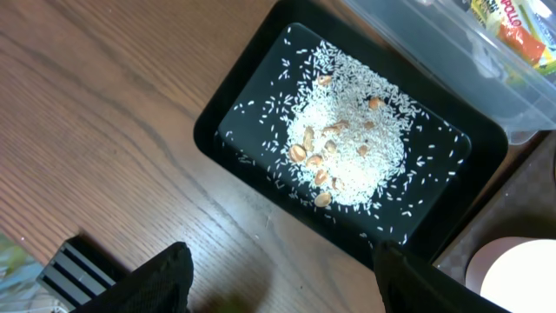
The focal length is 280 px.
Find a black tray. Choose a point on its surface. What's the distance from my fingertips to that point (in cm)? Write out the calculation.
Where the fingertips would meet: at (277, 257), depth ~ 9.5 cm
Black tray: at (433, 225), depth ~ 30.0 cm
Ahead = object depth - fingertip depth = 30.0 - 9.5 = 20.5 cm
Right of the fingertips ~ 16.5 cm
Down from the fingertips ~ 4.0 cm
Straight-line distance = sqrt(ahead**2 + right**2 + down**2) = sqrt(20.5**2 + 16.5**2 + 4.0**2) = 26.6 cm
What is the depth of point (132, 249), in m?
0.34
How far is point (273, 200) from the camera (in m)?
0.29
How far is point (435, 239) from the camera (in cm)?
28.5
